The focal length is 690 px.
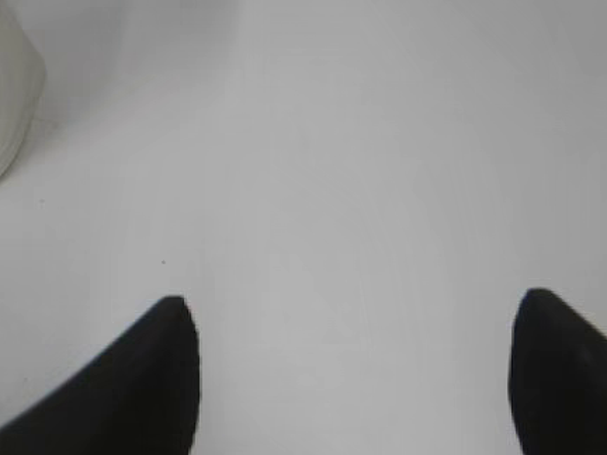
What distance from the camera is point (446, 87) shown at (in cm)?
48.2

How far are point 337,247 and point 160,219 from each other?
0.384ft

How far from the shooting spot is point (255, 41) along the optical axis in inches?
21.01

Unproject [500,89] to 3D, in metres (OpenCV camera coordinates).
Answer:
(0.139, -0.098, 0.475)

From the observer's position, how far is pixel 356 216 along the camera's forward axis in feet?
1.418

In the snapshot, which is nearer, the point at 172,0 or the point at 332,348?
the point at 332,348

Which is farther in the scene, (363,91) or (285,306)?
(363,91)

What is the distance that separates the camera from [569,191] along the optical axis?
420 mm

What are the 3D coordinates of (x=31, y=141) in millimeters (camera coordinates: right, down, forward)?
(-190, -61, 504)

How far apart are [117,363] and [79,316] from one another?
1.124ft

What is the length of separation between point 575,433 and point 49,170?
45.2cm

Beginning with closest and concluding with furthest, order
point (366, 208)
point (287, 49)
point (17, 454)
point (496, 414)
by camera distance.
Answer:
point (17, 454), point (496, 414), point (366, 208), point (287, 49)

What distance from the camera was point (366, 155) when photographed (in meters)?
0.458

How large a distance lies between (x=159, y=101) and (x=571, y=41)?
0.305 m

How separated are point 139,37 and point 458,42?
24.9cm

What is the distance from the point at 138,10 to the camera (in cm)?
57.2

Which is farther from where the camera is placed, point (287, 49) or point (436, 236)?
point (287, 49)

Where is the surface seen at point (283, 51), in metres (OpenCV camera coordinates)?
(-0.015, -0.134, 0.524)

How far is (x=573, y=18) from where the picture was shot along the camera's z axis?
50.3 centimetres

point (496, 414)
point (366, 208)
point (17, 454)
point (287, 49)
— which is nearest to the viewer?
point (17, 454)

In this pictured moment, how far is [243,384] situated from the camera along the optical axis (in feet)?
1.258

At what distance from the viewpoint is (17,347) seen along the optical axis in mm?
415

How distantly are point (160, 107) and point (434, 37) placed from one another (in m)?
0.209
